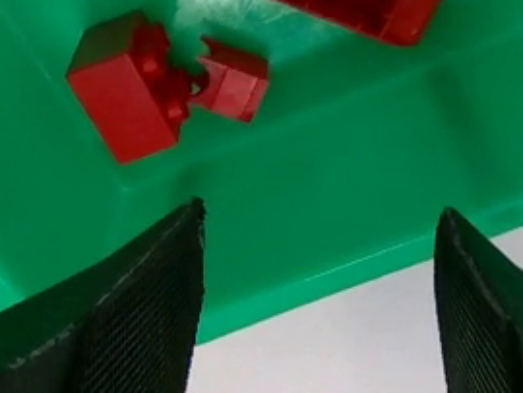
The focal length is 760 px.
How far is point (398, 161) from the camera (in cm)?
21.1
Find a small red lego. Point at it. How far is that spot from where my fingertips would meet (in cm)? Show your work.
Where the fingertips would meet: pixel (317, 220), depth ~ 14.9 cm
Small red lego: pixel (132, 95), depth ~ 21.1 cm
Forward = object depth - fingertip depth = 21.1 - 14.9 = 6.2 cm
Right of the fingertips ~ -5.4 cm
Down from the fingertips ~ -2.7 cm
Total distance = sqrt(forward**2 + right**2 + down**2) = sqrt(6.2**2 + (-5.4)**2 + (-2.7)**2) = 8.7 cm
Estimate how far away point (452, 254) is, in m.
0.127
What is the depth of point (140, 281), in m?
0.106
